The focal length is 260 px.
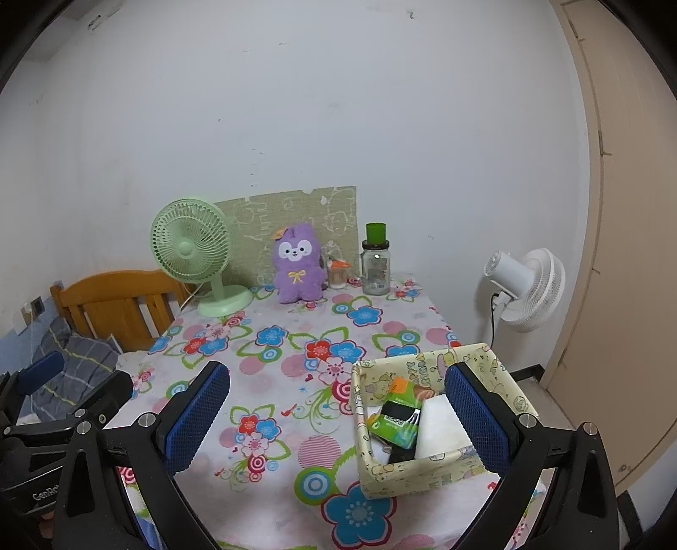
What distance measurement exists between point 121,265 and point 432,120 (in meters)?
1.195

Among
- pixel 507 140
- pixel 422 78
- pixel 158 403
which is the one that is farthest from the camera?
pixel 507 140

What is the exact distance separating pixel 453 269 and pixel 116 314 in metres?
1.325

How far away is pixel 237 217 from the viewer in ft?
2.391

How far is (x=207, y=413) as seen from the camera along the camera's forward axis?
0.084 meters

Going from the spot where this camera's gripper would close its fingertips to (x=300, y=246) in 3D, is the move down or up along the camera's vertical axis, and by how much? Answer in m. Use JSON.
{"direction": "up", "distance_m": 0.156}

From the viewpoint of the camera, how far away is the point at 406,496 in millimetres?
224

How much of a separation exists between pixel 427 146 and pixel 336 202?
33.0 cm

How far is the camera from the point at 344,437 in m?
0.319

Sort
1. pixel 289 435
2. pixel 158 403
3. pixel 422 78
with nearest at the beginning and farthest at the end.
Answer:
pixel 289 435, pixel 158 403, pixel 422 78

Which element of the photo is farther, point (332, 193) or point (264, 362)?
point (332, 193)

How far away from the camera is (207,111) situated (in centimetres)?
57.4

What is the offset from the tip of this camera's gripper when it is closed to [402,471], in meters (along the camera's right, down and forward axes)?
(0.056, 0.120, 0.052)

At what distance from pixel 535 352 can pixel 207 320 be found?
57.89 inches

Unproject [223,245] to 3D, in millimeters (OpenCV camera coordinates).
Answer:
(-263, -104, 560)

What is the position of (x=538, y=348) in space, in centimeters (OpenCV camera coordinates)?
(106.2, 30.5, 104.1)

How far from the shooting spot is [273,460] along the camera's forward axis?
0.286 m

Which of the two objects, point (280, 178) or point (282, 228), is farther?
point (282, 228)

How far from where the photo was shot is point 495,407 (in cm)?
7.2

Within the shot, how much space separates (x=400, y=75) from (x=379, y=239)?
52.0cm

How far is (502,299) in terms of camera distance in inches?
27.88

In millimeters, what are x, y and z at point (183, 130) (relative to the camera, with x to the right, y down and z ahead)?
(-471, -491, 590)

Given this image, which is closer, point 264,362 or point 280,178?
point 264,362

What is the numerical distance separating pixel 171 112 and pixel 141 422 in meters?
0.904

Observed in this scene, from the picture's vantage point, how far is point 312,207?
0.733 meters

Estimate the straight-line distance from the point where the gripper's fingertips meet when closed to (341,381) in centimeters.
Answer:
31.4

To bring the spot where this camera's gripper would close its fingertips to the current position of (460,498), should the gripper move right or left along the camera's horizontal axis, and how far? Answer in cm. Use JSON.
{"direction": "right", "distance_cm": 14.5}
